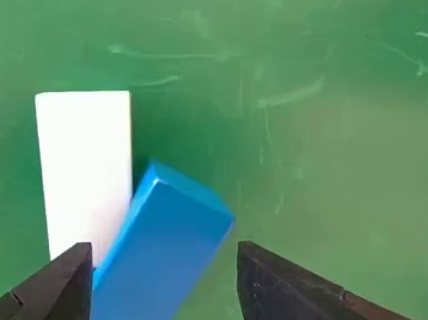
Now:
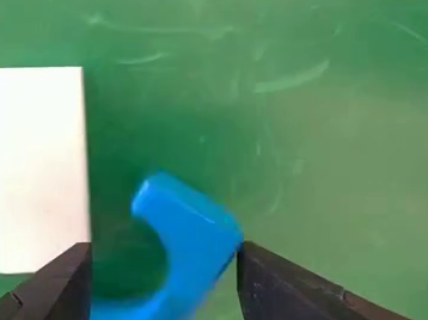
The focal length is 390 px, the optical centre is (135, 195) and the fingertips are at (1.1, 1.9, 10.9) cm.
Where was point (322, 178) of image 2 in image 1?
[321, 182]
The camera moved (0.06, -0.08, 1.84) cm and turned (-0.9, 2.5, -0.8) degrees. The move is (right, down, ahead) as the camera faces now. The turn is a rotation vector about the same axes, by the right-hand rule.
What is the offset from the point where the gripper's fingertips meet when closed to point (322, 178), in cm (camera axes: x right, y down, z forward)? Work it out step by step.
Same point in image 1: (321, 182)
Lens distortion: small
Corrected for the turn = (321, 182) rotated by (0.9, -2.5, 0.8) degrees = (301, 179)
Disparity in x = 301 − 322 = -21 px
Pixels from centre = 301 − 135 = 166 px
Depth = (focal length × move right − pixels from centre × move ahead) ÷ disparity = (390 × 0.06 − 166 × 1.84) ÷ (-21) = (23.4 − 305.44) ÷ (-21) = -282.04 ÷ (-21) = 13.4 cm
Right of the camera = (x − centre x) × depth ÷ focal length = (322 − 135) × 13.4 ÷ 390 = 6.4 cm
Down from the camera = (y − centre y) × depth ÷ focal length = (178 − 195) × 13.4 ÷ 390 = -0.6 cm
From the fingertips = (right, down, depth) − fingertips = (6.4, -0.6, 13.4) − (1.1, 1.9, 10.9) = (5.3, -2.5, 2.5) cm
Would closing now pinch that exact spot? no
